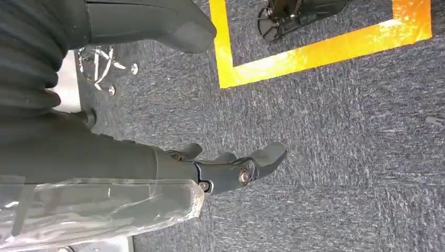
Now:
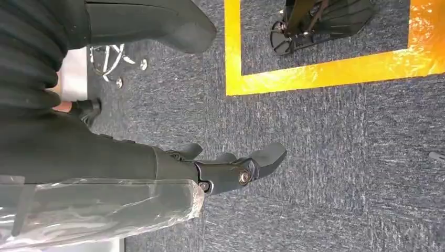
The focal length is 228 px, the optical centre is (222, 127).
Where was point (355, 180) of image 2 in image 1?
[357, 154]
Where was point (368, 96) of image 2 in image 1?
[360, 70]
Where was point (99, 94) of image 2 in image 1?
[93, 104]
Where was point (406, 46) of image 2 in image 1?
[391, 17]
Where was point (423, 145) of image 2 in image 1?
[419, 111]
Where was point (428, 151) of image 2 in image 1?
[425, 116]
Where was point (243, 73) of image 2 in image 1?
[234, 64]
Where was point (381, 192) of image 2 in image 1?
[384, 163]
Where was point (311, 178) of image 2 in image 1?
[313, 158]
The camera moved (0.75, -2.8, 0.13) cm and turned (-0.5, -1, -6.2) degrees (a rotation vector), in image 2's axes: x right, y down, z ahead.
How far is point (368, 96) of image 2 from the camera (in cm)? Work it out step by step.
In image 1: (360, 70)
Lens distortion: small
With the camera's turn undone = (360, 70) rotated by (0.5, 1, 6.2) degrees = (371, 83)
Disparity in y = 83 - 96 = -13 px
Pixels from centre = 83 - 127 = -44 px
Depth = (focal length * move down - pixels from centre * move ahead) / disparity = (228 * (-2.8) - (-44) * 0.13) / (-13) = (-638.4 - (-5.72)) / (-13) = -632.68 / (-13) = 48.7 cm
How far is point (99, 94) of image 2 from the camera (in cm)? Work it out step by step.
In image 1: (93, 104)
Lens distortion: small
With the camera's turn undone = (93, 104) rotated by (0.5, 1, 6.2) degrees = (101, 89)
Disparity in y = 89 - 94 = -5 px, too small to triangulate
Depth by eye ≈ 120.6 cm
